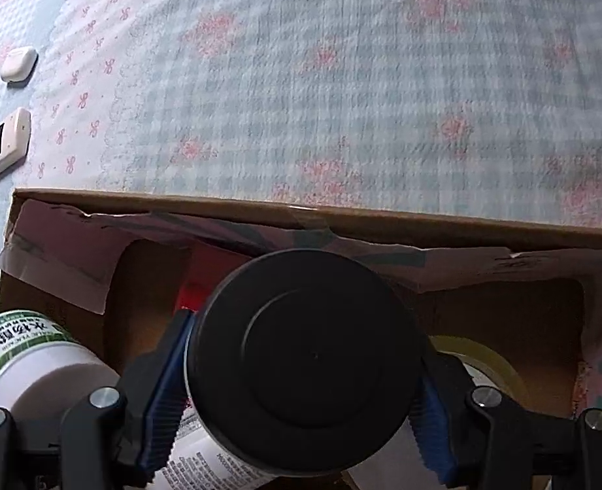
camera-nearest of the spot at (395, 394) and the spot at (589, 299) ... The spot at (395, 394).
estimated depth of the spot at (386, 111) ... 9 inches.
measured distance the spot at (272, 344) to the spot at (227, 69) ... 9 inches.
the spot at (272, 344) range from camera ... 3 inches.
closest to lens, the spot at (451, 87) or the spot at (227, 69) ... The spot at (451, 87).
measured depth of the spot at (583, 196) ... 7 inches.
